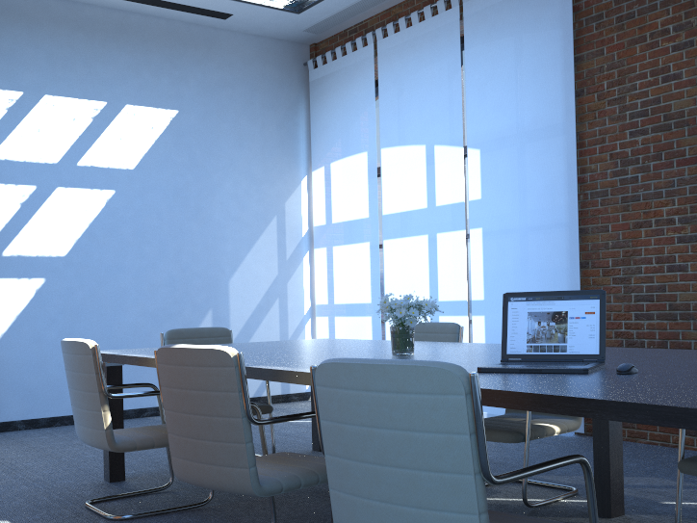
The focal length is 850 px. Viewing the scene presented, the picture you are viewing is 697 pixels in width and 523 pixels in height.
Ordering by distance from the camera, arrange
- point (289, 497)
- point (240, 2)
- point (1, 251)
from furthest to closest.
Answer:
point (240, 2) → point (1, 251) → point (289, 497)

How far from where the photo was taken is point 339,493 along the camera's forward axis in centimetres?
228

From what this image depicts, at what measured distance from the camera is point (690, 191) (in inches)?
227

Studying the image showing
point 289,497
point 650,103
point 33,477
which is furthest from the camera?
point 650,103

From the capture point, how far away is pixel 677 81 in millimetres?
5859

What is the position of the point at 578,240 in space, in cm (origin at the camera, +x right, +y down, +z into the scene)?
(175, -16, 645)

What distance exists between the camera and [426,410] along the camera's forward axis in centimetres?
202

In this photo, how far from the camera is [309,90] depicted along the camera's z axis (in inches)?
384

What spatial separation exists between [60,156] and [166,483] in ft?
13.4

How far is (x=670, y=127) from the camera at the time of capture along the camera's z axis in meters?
5.89

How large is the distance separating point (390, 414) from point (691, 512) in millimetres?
2657

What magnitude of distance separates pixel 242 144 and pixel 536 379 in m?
6.97

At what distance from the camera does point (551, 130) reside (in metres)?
6.69

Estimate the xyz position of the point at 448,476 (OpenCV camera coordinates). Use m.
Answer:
(0.24, 0.51, 2.01)

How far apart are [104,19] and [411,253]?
3.74 meters

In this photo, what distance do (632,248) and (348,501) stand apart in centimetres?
446

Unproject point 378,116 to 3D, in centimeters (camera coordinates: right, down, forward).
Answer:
(34, -160, 950)

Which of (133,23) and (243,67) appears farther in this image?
(243,67)

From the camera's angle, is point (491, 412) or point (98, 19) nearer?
point (491, 412)

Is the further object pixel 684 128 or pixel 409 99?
pixel 409 99

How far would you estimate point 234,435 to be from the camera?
316 centimetres

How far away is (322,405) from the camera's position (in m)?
2.29

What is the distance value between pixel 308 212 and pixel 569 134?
12.5 ft
